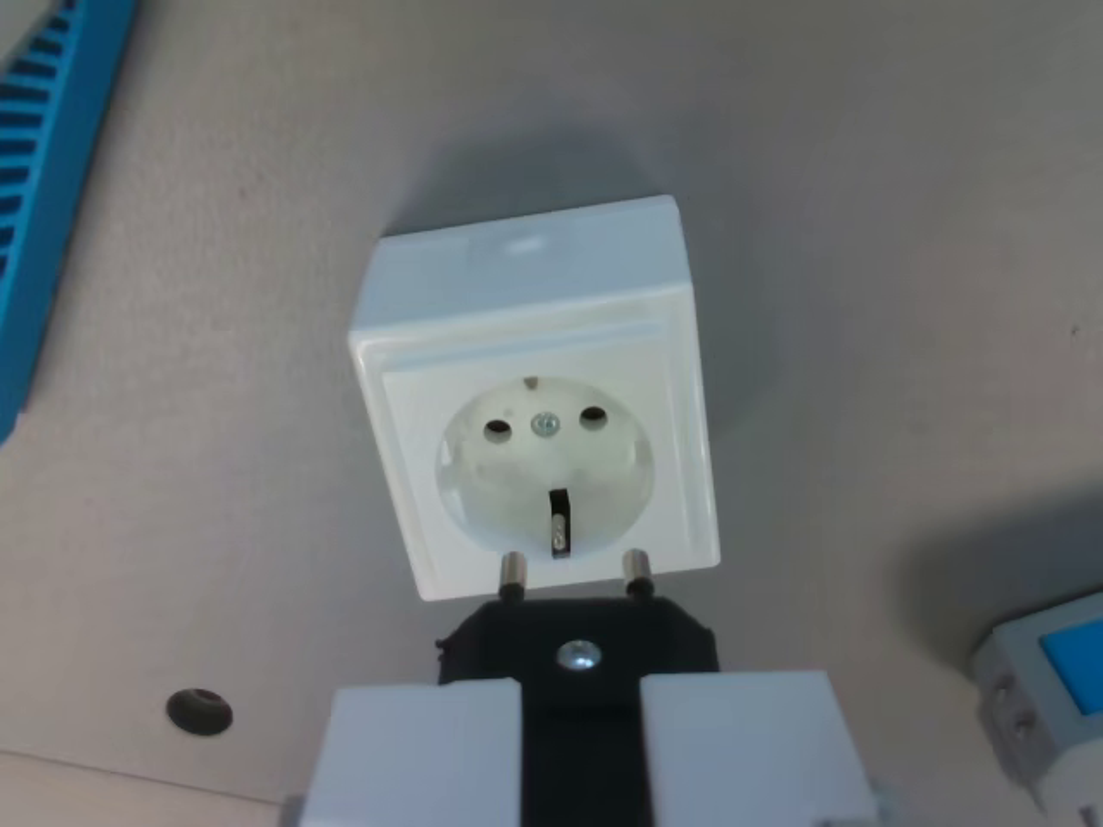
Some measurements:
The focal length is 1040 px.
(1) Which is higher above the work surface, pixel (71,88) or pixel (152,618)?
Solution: pixel (71,88)
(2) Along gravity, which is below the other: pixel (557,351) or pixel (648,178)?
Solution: pixel (648,178)
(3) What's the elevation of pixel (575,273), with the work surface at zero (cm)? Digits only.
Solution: 3.5
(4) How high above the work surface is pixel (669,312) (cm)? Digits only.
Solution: 4.8
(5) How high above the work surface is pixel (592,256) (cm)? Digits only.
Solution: 2.8
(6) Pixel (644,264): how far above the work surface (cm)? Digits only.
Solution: 3.5
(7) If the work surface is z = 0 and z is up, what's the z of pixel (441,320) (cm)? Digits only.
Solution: 4.5
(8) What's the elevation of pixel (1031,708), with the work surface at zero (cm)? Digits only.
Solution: 2.8
